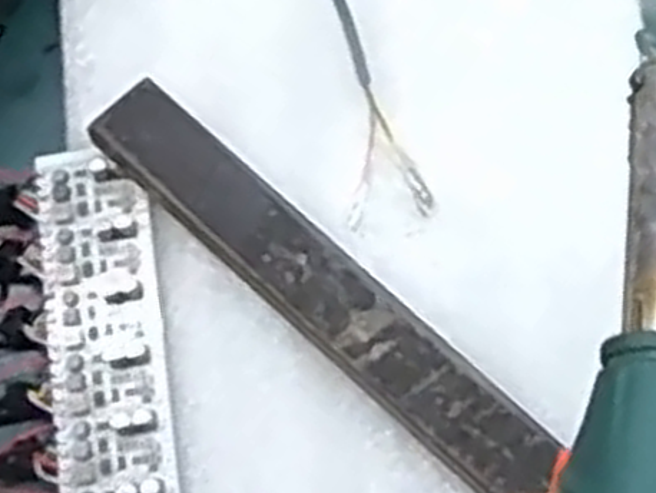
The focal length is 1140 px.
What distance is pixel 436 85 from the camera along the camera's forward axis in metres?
0.433

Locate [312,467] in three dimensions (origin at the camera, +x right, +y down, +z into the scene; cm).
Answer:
(-0.5, 7.8, 41.0)

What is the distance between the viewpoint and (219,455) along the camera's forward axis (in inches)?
16.23

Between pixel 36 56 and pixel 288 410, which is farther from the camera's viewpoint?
pixel 36 56

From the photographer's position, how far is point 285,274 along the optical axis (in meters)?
0.405

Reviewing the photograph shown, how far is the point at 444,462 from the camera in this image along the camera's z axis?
39.2 centimetres

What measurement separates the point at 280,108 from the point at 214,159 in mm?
38

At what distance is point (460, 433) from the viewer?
15.43 inches

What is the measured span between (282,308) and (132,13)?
0.138 metres

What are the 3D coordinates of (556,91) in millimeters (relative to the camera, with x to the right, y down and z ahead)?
(88, -60, 429)

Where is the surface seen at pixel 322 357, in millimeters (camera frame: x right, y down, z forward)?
(-1, 40, 420)

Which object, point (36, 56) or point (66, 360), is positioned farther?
point (36, 56)

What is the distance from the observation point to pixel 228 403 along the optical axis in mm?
416

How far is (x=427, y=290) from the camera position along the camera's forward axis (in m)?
0.424

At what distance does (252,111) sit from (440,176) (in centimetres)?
7.6

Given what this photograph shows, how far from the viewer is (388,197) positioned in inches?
16.87

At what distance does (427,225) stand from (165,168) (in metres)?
0.099

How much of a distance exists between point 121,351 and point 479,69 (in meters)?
0.169

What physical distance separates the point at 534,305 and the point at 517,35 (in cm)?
10.5

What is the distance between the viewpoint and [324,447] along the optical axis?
0.412m
